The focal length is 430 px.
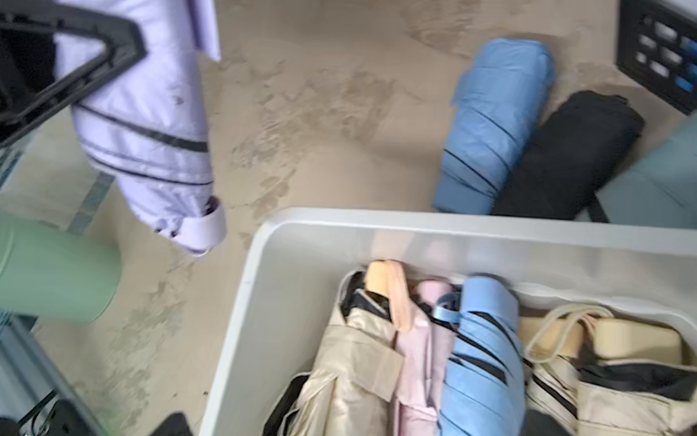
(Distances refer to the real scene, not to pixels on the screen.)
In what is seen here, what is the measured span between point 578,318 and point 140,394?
481 millimetres

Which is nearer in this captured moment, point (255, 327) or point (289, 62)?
point (255, 327)

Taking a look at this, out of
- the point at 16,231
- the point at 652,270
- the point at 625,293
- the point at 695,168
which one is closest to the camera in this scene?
the point at 652,270

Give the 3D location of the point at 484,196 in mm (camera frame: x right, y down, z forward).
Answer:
(118, -18, 373)

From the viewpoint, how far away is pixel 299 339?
13.56 inches

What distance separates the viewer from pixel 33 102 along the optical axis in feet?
0.653

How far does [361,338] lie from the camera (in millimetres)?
315

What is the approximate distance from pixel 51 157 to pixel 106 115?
1.909ft

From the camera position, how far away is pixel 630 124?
0.325m

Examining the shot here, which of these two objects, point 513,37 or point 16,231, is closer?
point 513,37

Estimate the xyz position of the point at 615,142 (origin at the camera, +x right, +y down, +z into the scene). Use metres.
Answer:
(0.205, -0.055, 0.327)

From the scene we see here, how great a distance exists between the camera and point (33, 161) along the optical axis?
0.670 m

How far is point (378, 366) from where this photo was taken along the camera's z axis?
12.34 inches

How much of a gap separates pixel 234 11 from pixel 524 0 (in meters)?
0.462

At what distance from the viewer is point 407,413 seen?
31.5 cm

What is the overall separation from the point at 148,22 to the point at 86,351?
1.768ft

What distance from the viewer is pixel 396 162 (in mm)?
456

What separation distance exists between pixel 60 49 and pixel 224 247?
35.6 cm

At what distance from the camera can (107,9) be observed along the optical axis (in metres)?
0.194

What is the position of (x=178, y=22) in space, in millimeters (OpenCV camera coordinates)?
(-80, -87, 204)

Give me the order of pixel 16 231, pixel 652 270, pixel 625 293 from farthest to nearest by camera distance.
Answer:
pixel 16 231 → pixel 625 293 → pixel 652 270

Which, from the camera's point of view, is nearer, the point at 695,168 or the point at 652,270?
the point at 652,270

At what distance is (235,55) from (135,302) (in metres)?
0.360
